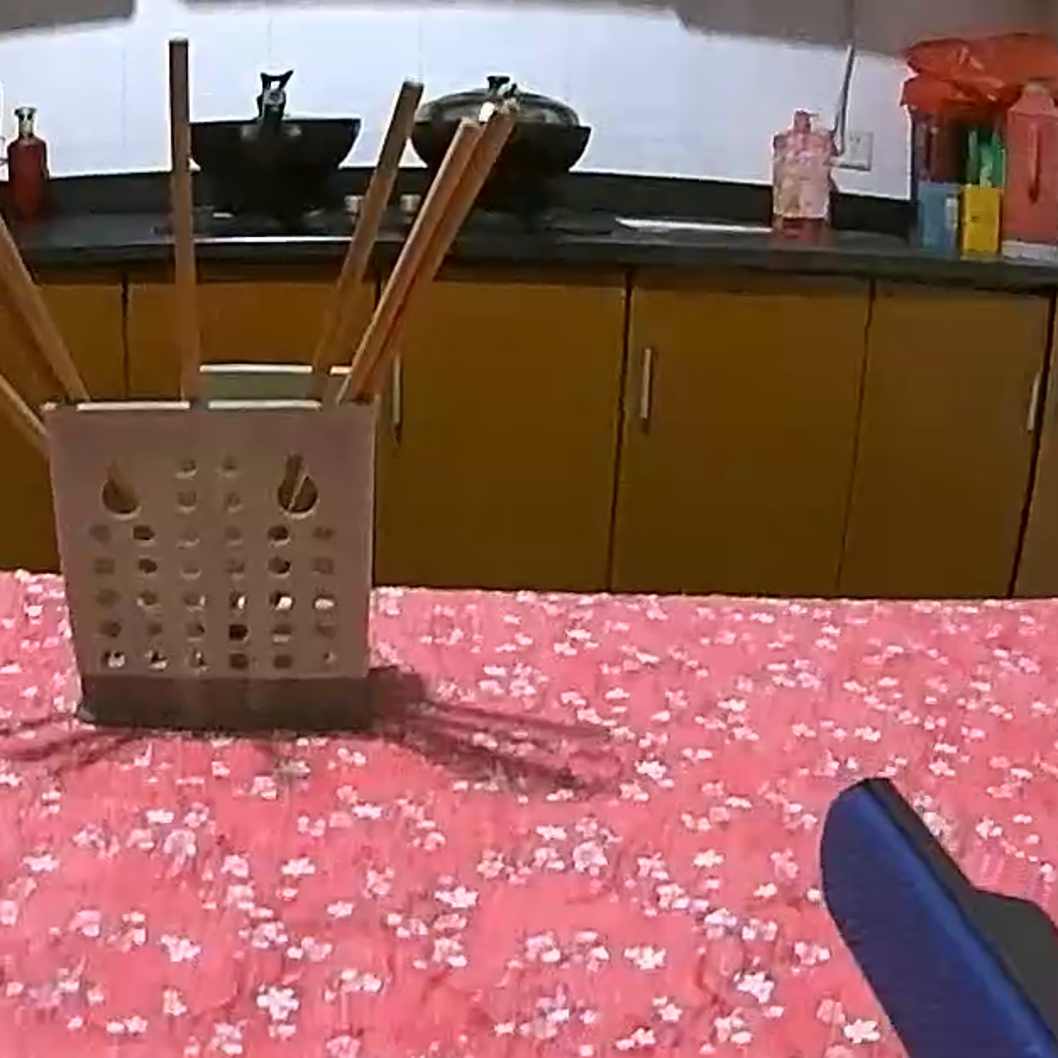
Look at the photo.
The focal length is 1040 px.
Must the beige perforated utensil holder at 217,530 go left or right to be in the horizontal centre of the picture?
right

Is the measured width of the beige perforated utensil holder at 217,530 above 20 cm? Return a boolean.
false

